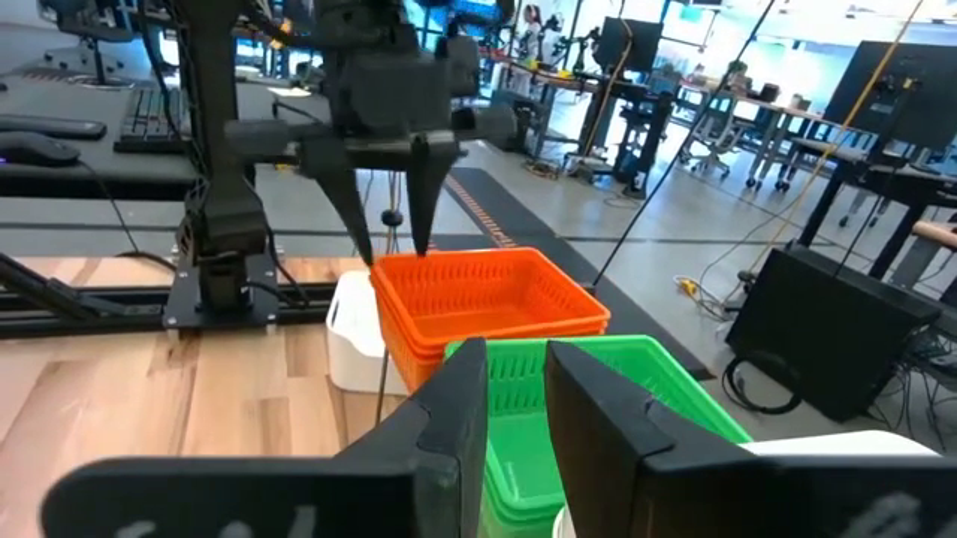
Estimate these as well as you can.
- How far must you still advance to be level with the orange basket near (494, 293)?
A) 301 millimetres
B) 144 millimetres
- A
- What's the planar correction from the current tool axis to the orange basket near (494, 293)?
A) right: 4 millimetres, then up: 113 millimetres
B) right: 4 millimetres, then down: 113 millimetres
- B
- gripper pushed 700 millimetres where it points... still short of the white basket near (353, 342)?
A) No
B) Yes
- A
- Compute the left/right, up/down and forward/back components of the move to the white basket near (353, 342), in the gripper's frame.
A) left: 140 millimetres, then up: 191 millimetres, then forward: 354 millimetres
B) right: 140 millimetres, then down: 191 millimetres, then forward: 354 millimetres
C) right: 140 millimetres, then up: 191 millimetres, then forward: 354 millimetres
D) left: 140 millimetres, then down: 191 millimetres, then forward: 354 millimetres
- D
